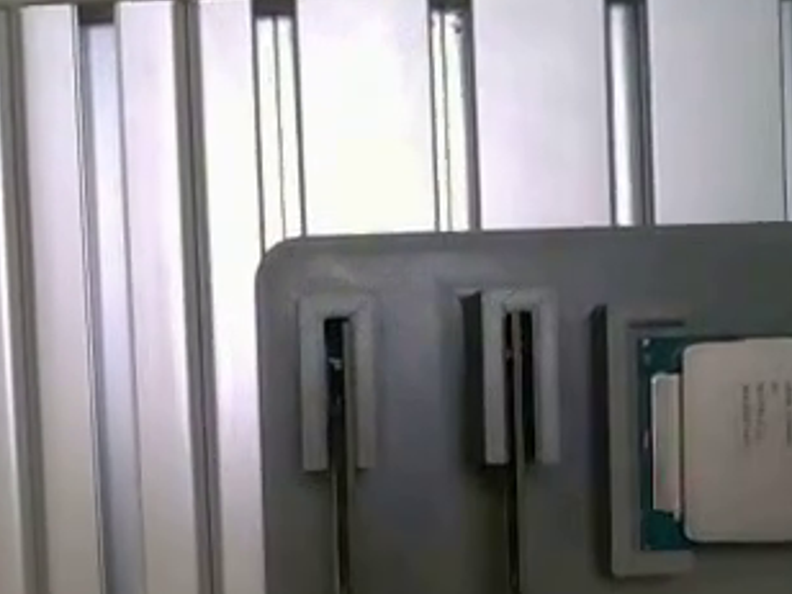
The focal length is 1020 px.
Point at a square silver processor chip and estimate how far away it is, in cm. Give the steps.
Pixel: (767, 402)
Edge pixels: (770, 338), (770, 541)
Apparent span = 541 - 338 = 203 px
Actual span ≈ 4.2 cm
Distance = focal length · actual span / apparent span = 1020 · 4.2 / 203 = 21.1 cm
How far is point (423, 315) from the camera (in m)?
0.223
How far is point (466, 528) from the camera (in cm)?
22.3
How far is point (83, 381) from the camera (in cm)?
23.3
